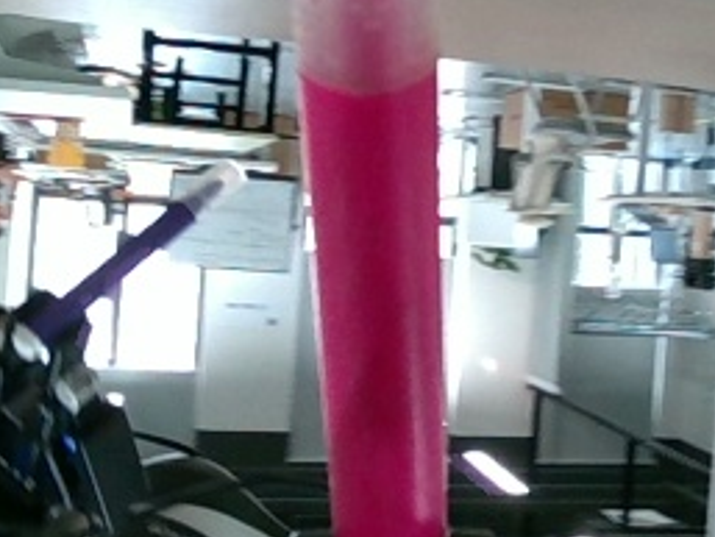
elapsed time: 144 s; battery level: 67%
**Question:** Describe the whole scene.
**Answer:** A bright pink cylinder, apparently a marker, stands upright close to the camera, with a purple pen and dark mechanical parts on the left. Behind them is a bright indoor room that appears upside down, with windows, boxes, shelves and dark railings.

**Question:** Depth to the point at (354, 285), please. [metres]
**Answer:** Roughly 0.124 meters

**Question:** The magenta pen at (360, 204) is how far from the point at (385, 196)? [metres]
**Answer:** Roughly 0.003 meters

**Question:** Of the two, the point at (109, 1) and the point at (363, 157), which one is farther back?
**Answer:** The point at (109, 1)

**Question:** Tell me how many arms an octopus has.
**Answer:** An octopus has eight arms.

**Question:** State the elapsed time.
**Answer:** 144 s

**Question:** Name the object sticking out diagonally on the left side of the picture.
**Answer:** A purple pen or marker

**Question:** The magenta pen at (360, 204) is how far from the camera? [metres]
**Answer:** Roughly 0.119 meters

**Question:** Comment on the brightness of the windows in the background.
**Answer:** Very bright and overexposed

